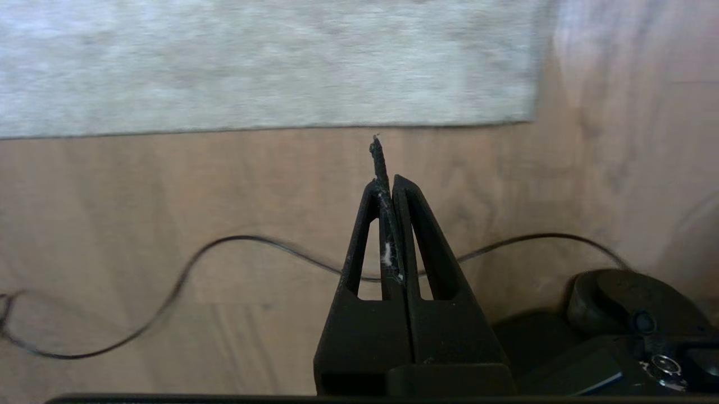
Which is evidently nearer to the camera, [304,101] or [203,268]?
[304,101]

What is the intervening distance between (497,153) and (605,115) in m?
0.135

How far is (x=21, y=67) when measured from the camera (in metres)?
0.442

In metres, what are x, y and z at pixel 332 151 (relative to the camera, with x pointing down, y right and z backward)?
(-0.078, -0.035, -0.478)

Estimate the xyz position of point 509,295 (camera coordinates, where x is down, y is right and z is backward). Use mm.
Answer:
(133, 235, -565)

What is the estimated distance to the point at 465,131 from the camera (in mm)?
461

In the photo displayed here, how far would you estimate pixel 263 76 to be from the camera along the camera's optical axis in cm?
43.3

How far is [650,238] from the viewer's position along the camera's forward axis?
0.513m

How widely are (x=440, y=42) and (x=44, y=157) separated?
548 mm

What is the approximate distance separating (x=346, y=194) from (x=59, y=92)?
15.14 inches

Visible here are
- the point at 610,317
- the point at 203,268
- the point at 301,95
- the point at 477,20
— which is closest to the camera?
the point at 477,20

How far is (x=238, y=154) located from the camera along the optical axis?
48.4 cm

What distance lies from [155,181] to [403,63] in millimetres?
372

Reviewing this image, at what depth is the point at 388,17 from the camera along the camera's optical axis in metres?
0.398

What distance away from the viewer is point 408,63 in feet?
1.357

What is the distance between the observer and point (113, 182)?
0.510 metres

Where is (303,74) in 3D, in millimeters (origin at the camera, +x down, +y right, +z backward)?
(-161, -66, -430)

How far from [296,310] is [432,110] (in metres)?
0.376

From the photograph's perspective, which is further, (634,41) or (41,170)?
(41,170)

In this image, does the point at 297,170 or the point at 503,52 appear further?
the point at 297,170

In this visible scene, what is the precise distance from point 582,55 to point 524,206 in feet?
0.648

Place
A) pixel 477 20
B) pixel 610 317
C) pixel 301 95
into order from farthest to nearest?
pixel 610 317 → pixel 301 95 → pixel 477 20

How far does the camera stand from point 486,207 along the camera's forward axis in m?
0.504
